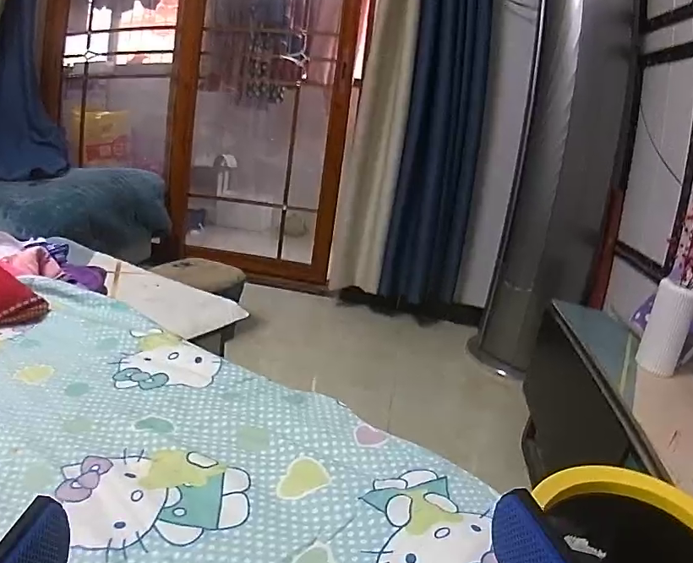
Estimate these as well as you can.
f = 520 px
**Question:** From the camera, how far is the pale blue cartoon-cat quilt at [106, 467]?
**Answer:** 28.5 cm

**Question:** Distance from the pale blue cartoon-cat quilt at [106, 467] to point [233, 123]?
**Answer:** 236.5 cm

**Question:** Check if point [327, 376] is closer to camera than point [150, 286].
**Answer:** no

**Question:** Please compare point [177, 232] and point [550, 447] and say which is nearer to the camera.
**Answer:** point [550, 447]

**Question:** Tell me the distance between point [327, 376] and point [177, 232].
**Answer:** 129.5 cm

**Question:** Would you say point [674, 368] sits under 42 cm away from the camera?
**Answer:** no

